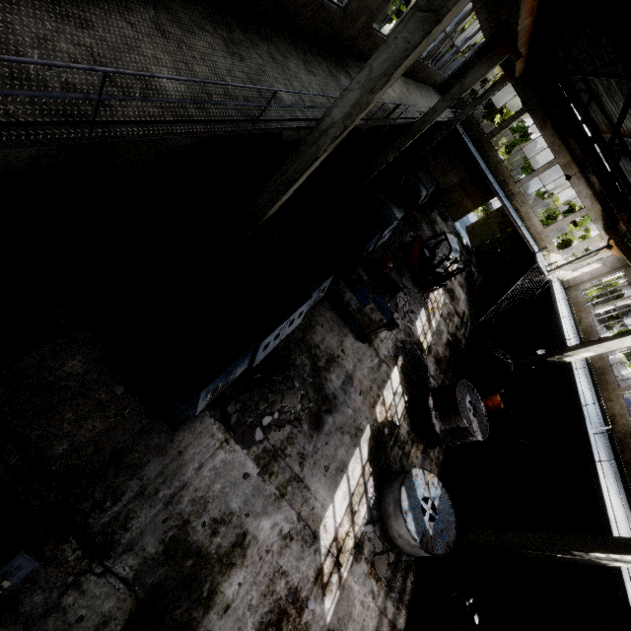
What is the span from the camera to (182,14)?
492cm

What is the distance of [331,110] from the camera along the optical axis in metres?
6.09

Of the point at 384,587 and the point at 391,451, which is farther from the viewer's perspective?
the point at 391,451

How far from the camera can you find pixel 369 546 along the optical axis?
8.16 m

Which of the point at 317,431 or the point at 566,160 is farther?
the point at 566,160

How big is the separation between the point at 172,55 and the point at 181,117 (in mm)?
1177

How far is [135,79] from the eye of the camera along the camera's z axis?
3.71 meters

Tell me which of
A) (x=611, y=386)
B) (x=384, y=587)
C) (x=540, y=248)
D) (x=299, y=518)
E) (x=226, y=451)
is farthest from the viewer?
(x=540, y=248)

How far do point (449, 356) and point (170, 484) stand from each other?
13.7 meters

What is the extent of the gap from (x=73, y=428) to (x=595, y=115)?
25479mm

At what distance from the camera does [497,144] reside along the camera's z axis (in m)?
43.3

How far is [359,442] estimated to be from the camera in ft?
30.8

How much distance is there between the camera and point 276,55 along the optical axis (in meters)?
6.62

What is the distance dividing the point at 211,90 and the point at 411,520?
1015cm

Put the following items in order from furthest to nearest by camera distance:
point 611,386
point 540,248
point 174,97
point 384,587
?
point 540,248 → point 611,386 → point 384,587 → point 174,97

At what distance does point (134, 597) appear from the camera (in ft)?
16.1

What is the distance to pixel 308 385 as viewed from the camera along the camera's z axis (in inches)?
352

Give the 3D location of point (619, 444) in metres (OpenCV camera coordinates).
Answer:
(12.46, 5.27, 12.92)

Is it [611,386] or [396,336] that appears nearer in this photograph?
[396,336]

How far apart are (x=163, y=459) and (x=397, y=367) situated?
890 centimetres

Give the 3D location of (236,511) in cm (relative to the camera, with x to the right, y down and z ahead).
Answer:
(-161, 396, 639)

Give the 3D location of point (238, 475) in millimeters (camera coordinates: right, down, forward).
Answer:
(-1641, 3398, 6691)

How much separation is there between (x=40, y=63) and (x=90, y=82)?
126 cm
